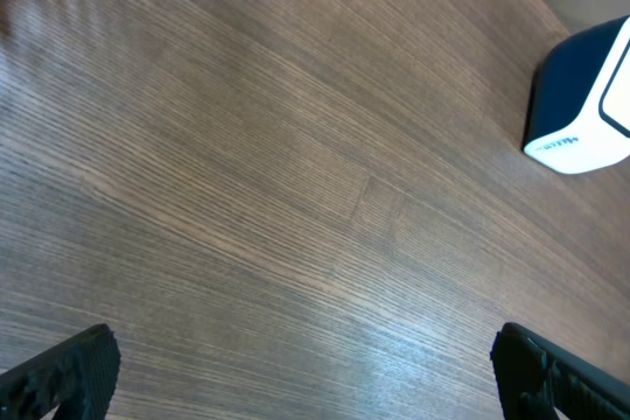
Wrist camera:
Q1. right of the claw: the scanner seen at 599,93?
[A] Yes
[B] No
A1. [A]

Q2. What vertical jog, in the end effector's frame, puts the fingertips in line with the scanner seen at 599,93?
[A] down: 22 mm
[B] up: 22 mm
A2. [B]

Q3. would 300 mm of forward travel leave the gripper short of the scanner seen at 599,93
[A] No
[B] Yes
A3. [A]

